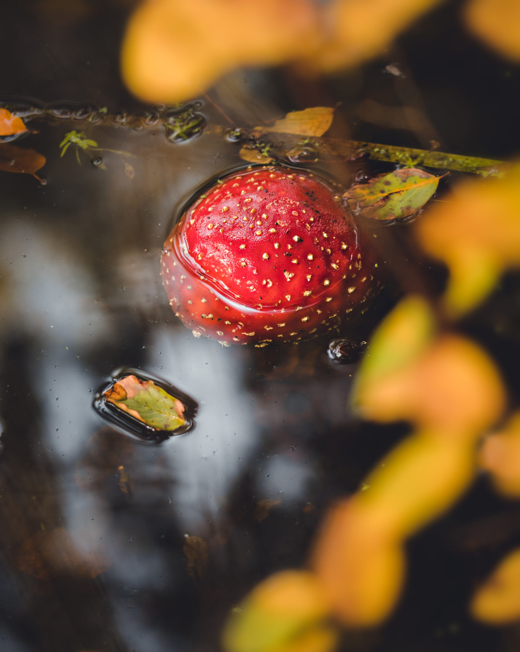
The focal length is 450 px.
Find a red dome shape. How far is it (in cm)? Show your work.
Location: (264, 259)
Endpoints: (161, 269), (362, 252)
Size in the image = √((362 − 161)² + (269 − 252)²) = 202 px
True size ≈ 7.4 cm
Depth = focal length × true size / size in the image = 450 × 7.4 / 202 = 16.5 cm
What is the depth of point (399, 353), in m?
0.185
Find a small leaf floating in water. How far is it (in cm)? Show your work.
Location: (392, 193)
Endpoints: (348, 205), (444, 175)
Size in the image = √((444 − 348)² + (205 − 175)²) = 101 px
True size ≈ 4.3 cm
Depth = focal length × true size / size in the image = 450 × 4.3 / 101 = 19.2 cm
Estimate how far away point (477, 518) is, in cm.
18.3
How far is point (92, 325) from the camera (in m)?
0.194
